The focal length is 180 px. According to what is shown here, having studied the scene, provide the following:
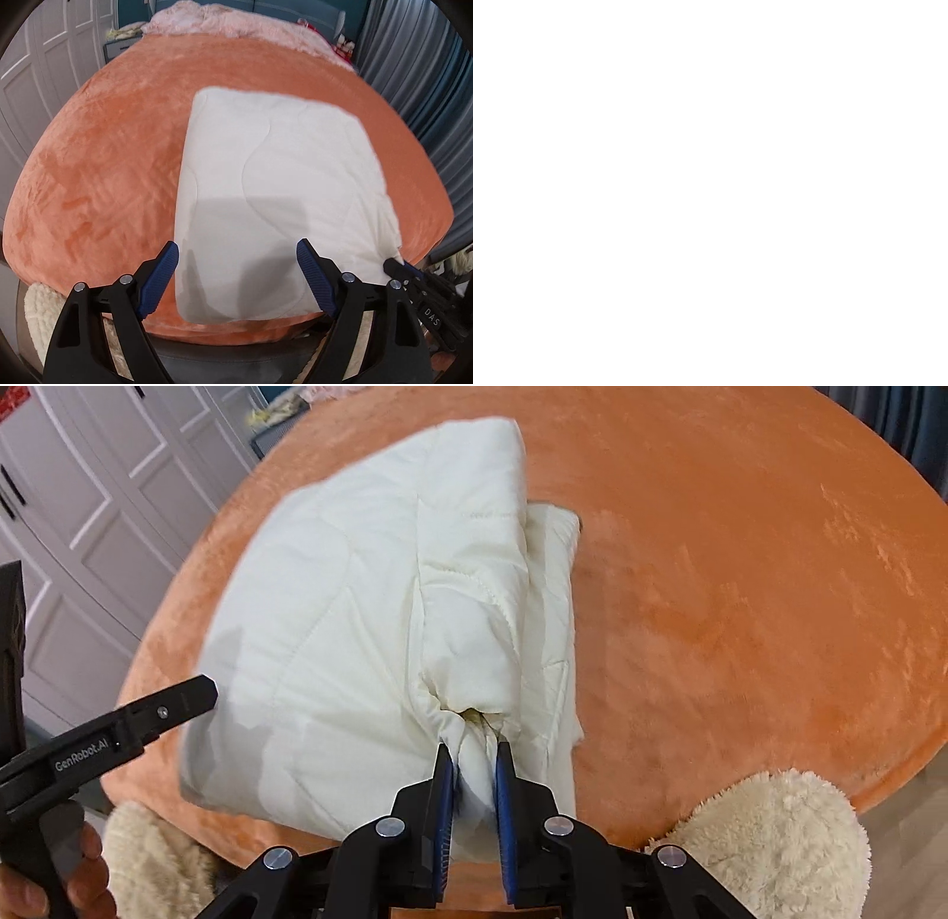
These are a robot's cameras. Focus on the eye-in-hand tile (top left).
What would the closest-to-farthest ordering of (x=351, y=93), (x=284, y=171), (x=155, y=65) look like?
(x=284, y=171) < (x=155, y=65) < (x=351, y=93)

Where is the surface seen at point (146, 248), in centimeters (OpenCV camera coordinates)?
(-11.7, 7.3, 20.9)

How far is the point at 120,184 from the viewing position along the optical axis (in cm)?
24.9

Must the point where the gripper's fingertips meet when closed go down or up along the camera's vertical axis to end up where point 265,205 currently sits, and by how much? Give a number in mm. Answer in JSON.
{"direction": "up", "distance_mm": 25}

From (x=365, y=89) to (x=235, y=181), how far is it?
131.9 cm

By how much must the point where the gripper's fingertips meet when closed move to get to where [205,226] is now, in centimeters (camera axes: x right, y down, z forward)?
(-2.3, -0.9, 0.3)

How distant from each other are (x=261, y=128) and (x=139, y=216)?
19.7cm

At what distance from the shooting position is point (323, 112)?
211 mm

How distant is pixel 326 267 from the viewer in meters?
0.08

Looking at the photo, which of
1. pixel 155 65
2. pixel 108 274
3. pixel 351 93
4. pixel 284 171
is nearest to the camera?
pixel 284 171

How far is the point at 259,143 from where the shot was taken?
6.69 inches

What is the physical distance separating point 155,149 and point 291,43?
1.43m

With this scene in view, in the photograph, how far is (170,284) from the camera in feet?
0.64

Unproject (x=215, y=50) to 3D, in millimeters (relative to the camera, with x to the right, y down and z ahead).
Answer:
(-103, -687, 678)

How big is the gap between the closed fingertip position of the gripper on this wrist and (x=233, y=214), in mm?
19

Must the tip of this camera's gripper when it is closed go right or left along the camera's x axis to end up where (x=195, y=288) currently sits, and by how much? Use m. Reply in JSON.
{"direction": "left", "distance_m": 0.029}

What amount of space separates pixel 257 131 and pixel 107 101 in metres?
0.47

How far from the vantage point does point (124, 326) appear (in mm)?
40

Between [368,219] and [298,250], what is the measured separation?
0.10 m

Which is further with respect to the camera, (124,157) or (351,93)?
(351,93)

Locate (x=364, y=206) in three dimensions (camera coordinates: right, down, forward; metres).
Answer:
(0.133, 0.014, 0.155)

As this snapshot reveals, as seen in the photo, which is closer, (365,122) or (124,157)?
(124,157)

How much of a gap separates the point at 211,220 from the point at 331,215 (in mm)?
102

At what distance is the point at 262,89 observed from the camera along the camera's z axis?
48.7cm

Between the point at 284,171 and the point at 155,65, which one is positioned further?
the point at 155,65

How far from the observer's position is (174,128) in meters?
0.34

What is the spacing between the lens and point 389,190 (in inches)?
13.67
